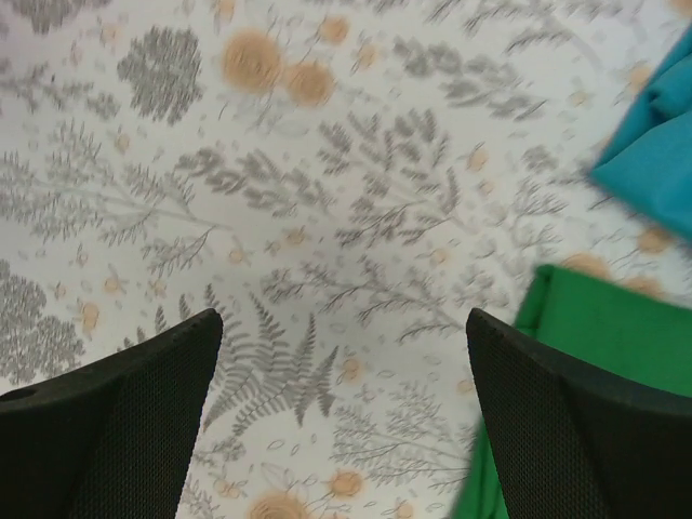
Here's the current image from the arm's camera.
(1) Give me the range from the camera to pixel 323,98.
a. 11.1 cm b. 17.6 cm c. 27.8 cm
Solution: c
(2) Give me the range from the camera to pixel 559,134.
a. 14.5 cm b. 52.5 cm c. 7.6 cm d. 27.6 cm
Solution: d
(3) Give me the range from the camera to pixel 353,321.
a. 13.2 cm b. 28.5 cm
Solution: b
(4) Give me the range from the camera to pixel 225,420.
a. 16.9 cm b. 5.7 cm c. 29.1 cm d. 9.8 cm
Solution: c
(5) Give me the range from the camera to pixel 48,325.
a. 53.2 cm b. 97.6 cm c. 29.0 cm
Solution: c
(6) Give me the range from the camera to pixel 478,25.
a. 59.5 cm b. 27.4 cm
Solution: b
